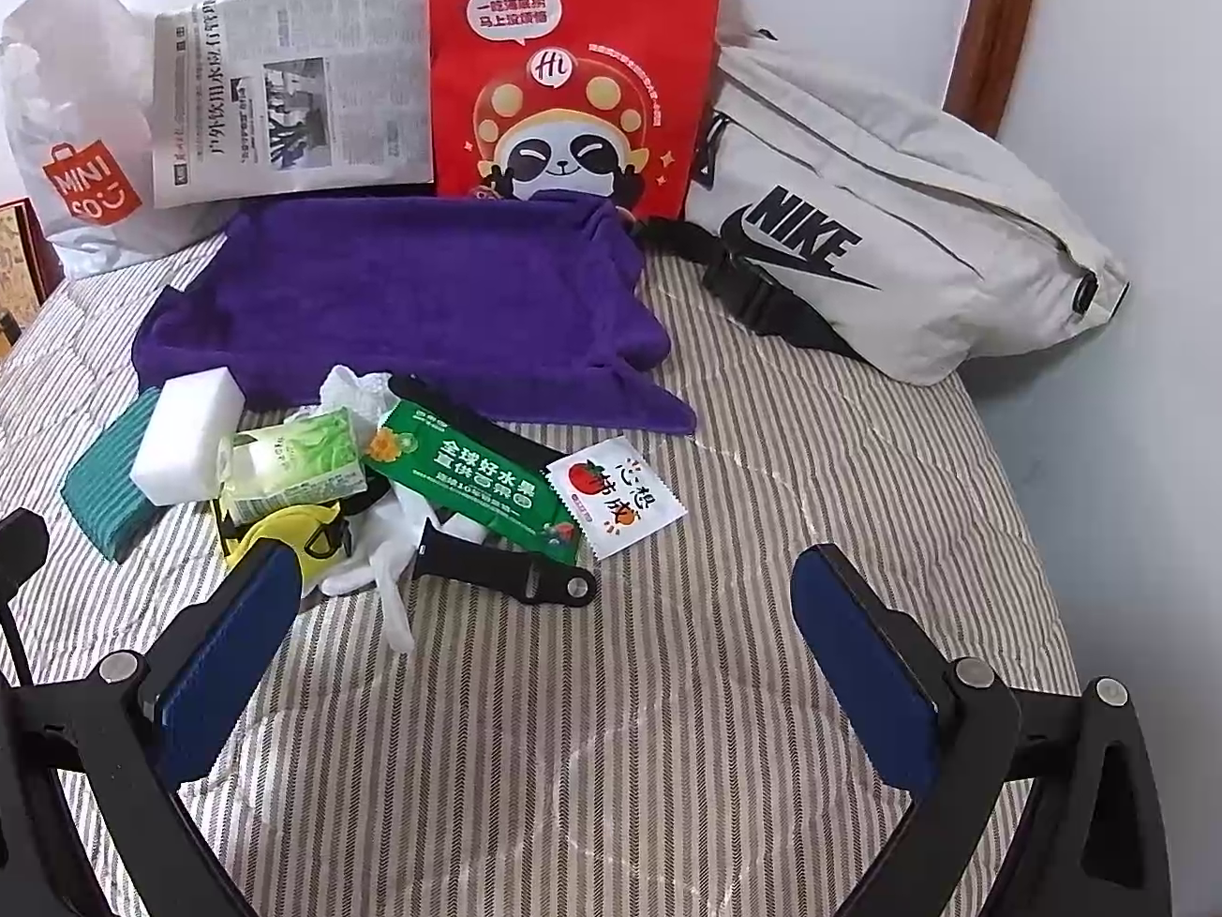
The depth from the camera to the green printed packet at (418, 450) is 11.9 inches.
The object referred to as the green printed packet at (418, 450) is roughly 4.9 inches long.
